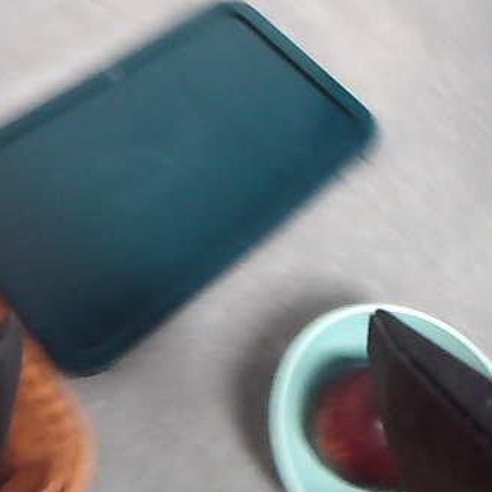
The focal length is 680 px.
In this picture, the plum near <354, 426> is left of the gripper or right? Right.
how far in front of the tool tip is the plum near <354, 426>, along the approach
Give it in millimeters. 151 mm.
